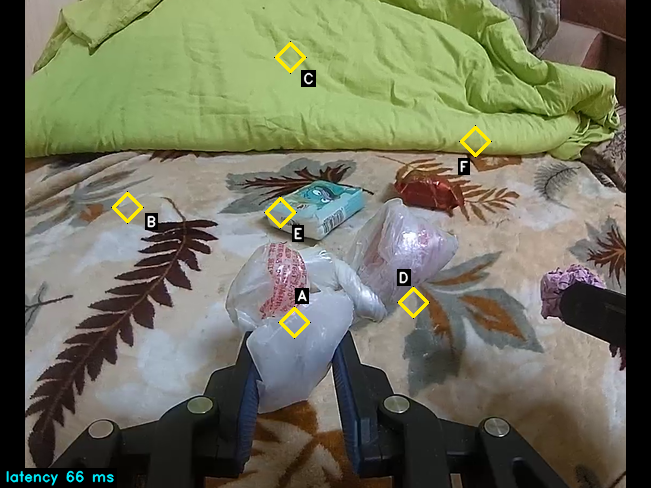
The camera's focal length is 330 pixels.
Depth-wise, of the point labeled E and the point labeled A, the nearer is the point labeled A.
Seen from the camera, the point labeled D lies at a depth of 8.6 in.
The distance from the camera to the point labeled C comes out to 17.2 in.
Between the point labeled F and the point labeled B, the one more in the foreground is the point labeled B.
